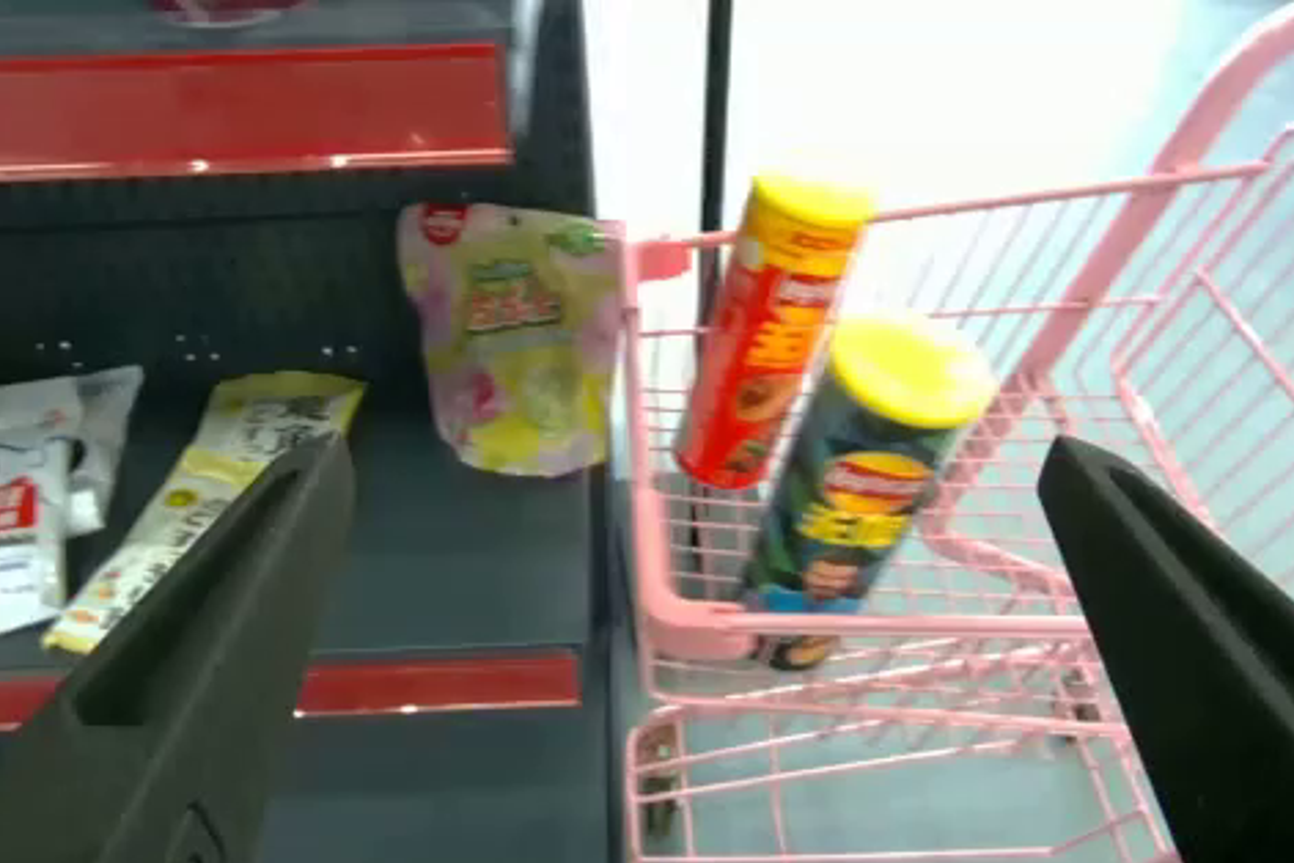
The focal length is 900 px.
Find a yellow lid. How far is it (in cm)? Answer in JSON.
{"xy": [811, 202], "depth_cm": 44.8}
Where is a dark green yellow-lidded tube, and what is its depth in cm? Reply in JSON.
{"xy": [855, 496], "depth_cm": 39.3}
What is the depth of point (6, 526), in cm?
65.9
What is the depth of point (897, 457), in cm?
37.2
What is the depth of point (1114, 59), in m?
2.48
